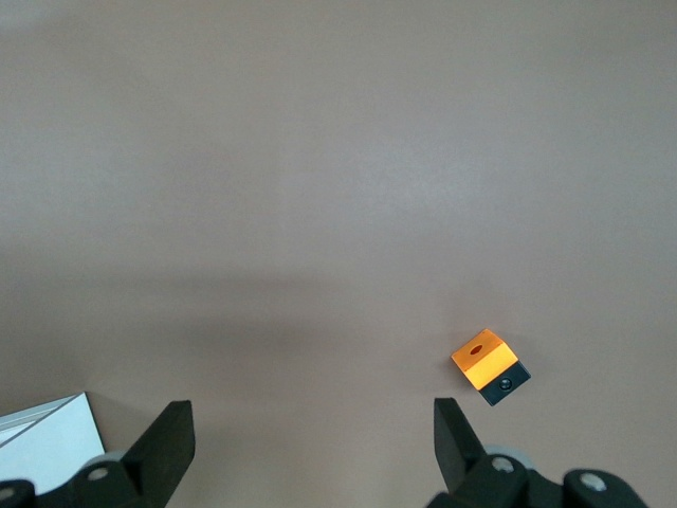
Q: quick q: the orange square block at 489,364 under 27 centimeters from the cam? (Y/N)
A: N.
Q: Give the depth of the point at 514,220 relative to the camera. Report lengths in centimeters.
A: ~62.0 centimeters.
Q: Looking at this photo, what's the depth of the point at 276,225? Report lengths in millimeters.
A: ~628 millimeters.
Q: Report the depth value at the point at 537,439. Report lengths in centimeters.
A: ~65.4 centimeters.
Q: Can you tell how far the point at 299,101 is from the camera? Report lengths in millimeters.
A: ~608 millimeters.
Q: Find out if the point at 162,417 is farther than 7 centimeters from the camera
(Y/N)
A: Y.
